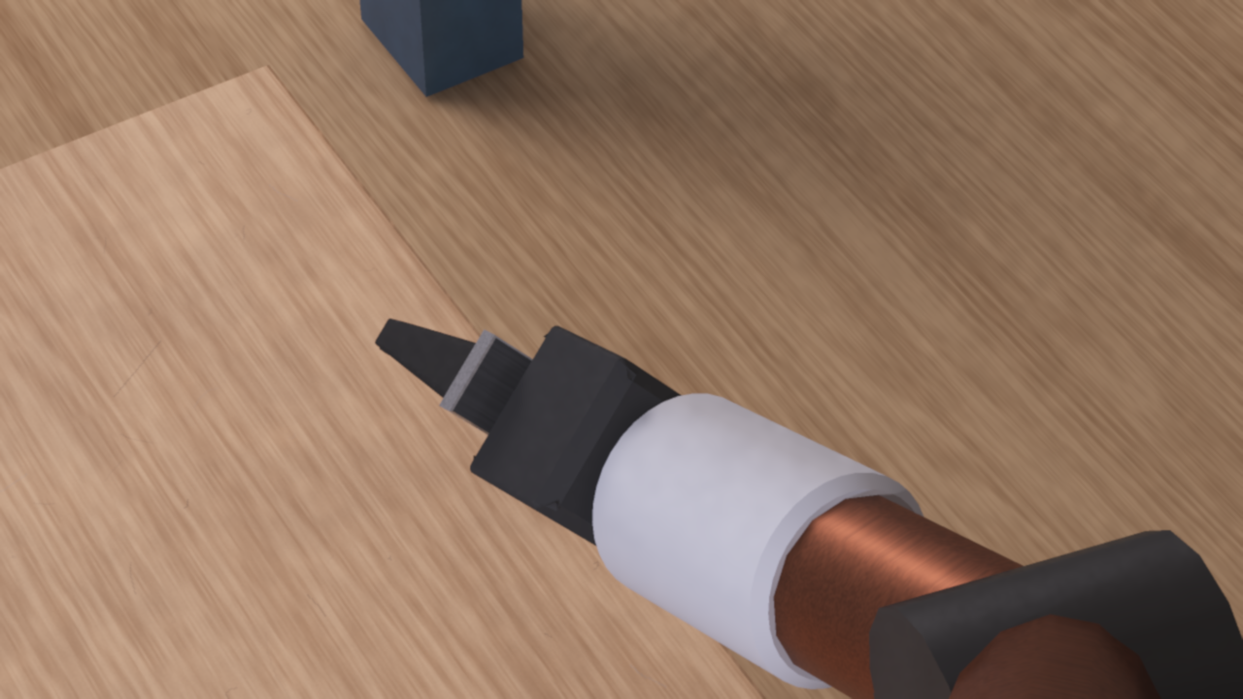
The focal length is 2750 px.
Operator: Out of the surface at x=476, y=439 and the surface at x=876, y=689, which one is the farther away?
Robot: the surface at x=476, y=439
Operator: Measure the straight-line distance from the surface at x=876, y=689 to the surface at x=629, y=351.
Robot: ~150.2 centimetres
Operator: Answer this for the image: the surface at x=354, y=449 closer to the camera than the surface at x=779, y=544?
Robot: nope
